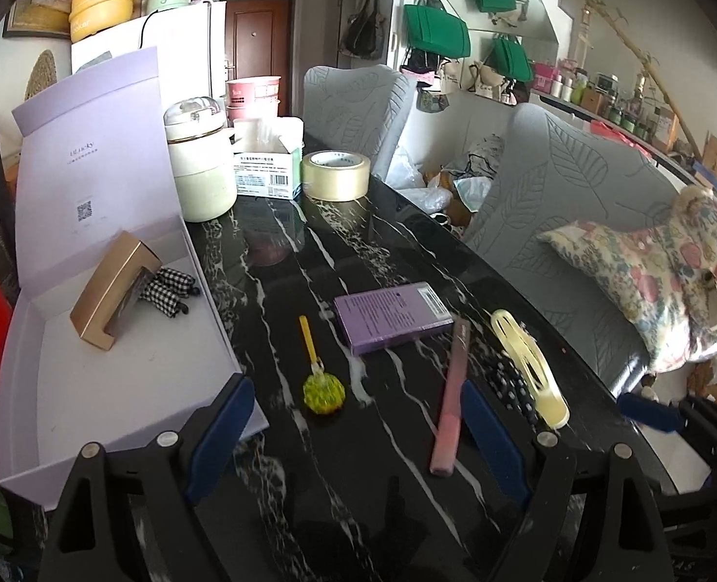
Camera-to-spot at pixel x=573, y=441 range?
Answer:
About 17.3 cm
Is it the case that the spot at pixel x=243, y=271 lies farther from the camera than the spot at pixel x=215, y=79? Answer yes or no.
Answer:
No
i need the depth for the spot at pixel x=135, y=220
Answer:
About 23.7 cm
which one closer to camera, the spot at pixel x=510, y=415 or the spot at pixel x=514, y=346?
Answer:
The spot at pixel x=510, y=415
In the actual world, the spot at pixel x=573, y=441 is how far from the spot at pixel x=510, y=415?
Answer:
About 17.6 cm
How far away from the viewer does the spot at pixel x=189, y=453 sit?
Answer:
About 6.1 cm
